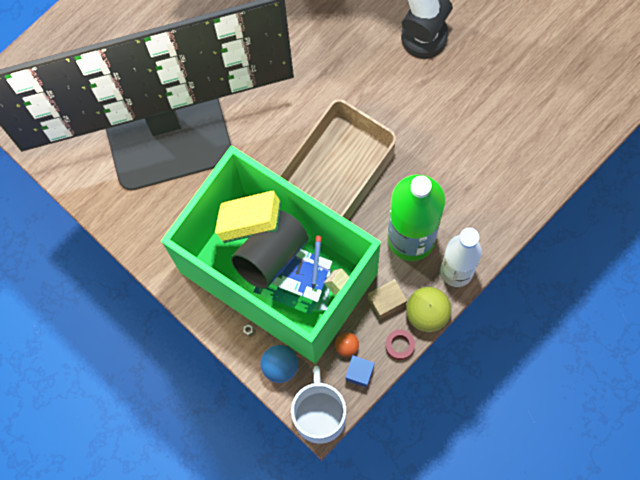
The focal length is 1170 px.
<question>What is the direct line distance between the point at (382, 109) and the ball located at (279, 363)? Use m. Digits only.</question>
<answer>0.53</answer>
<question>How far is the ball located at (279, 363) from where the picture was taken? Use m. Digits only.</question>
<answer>2.01</answer>
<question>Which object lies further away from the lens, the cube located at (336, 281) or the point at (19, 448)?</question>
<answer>point at (19, 448)</answer>
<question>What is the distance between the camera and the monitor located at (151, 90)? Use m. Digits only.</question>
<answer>1.97</answer>
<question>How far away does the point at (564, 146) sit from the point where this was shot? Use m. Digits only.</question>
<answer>2.17</answer>
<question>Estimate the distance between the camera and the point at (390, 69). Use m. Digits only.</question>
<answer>2.22</answer>
